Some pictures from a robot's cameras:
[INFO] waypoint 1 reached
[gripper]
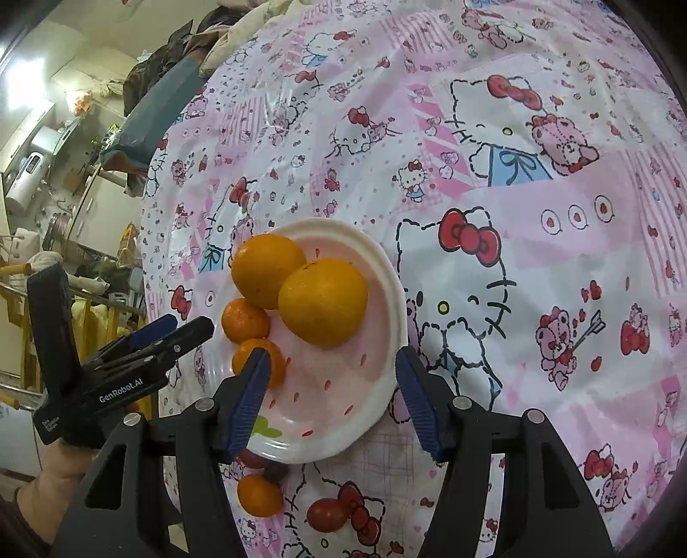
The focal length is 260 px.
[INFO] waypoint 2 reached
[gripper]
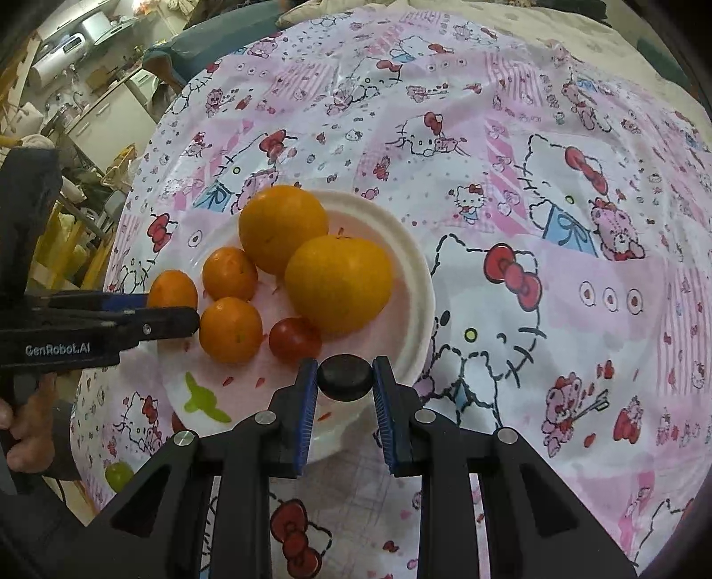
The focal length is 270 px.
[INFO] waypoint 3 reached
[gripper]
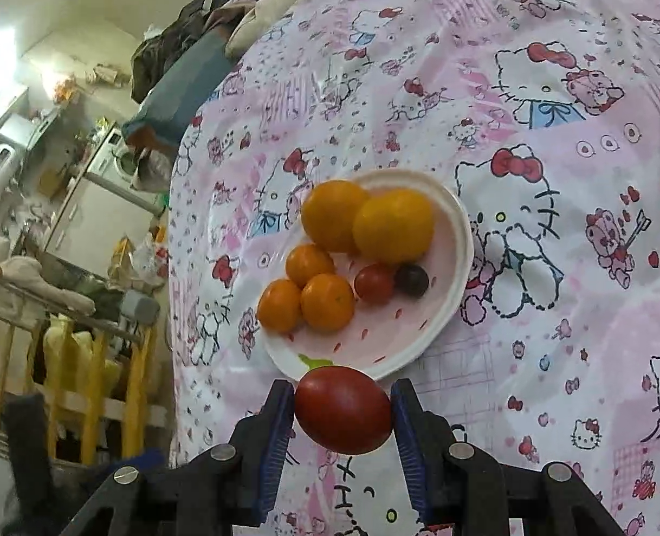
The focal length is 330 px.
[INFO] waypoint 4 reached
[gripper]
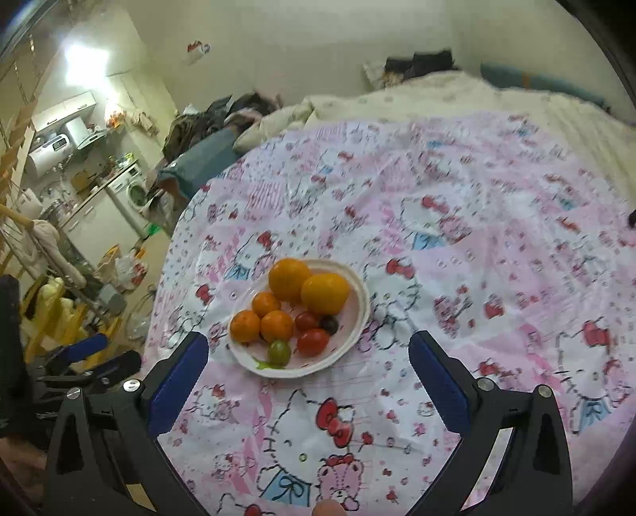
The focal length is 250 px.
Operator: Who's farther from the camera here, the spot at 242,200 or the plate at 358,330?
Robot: The spot at 242,200.
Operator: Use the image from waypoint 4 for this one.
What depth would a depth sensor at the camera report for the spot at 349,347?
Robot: 25.4cm.
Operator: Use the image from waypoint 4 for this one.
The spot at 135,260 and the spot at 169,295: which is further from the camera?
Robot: The spot at 135,260.
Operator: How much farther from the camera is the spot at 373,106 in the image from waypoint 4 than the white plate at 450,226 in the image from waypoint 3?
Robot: 69.0cm.
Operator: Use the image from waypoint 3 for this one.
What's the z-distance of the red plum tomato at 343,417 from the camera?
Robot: 10.4cm.
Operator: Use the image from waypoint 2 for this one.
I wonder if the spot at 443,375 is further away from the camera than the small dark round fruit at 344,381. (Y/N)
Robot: Y.
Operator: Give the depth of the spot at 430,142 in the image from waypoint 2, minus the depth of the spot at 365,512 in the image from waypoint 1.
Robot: 7.7cm.
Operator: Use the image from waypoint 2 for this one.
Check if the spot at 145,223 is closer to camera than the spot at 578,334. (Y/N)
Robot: N.
